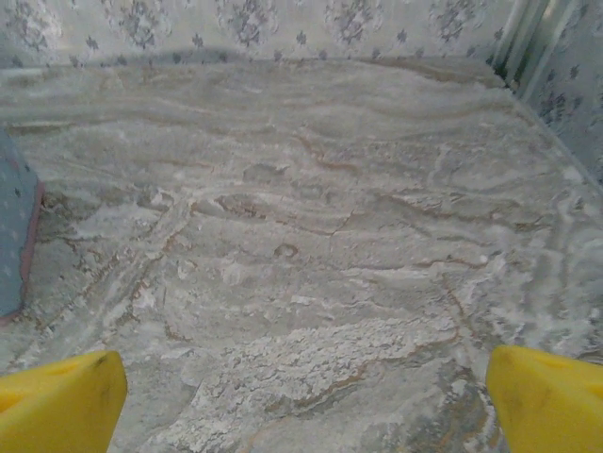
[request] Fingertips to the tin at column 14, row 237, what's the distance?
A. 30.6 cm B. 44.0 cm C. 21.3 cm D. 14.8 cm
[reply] C
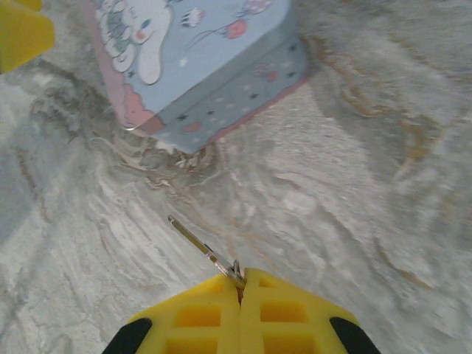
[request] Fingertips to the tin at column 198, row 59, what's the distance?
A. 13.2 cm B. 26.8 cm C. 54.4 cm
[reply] A
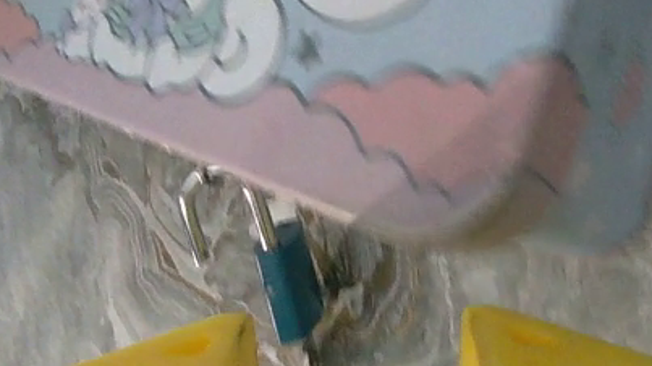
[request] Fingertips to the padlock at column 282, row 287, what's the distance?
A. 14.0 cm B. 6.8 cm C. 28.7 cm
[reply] B
